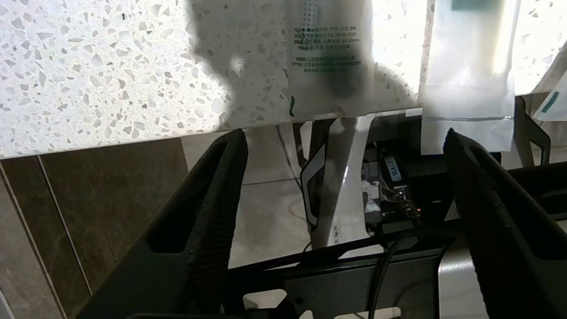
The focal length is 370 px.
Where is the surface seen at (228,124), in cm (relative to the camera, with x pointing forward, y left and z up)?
(17.1, 2.4, 1.6)

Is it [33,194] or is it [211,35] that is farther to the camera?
[33,194]

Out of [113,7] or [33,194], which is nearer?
[113,7]

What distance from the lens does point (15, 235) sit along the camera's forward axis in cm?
53.3

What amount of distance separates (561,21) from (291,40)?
0.12 meters

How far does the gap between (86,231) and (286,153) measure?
0.74 meters

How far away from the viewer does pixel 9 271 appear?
54.9 centimetres

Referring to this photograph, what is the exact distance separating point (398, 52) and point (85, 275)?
26.65 inches

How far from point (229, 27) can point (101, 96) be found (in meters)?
0.06

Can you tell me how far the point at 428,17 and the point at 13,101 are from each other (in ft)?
0.60

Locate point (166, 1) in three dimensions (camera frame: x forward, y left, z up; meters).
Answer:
(0.155, 0.047, 0.064)

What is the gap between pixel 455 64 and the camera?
15.1 cm

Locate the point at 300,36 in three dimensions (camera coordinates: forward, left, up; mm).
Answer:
(144, -7, 48)

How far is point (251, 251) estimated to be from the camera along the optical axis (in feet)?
4.51

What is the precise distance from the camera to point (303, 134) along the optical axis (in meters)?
1.28

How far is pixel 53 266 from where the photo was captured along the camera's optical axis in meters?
0.58

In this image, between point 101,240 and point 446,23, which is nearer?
point 446,23

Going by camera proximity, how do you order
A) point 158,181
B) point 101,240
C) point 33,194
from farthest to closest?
point 158,181 > point 101,240 > point 33,194

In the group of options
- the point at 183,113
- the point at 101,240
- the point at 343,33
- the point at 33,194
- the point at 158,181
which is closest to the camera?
the point at 343,33

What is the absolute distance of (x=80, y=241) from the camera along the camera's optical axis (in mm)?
655

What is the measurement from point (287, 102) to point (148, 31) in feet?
0.21

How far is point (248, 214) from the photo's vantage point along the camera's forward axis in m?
1.33

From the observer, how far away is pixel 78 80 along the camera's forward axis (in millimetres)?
166
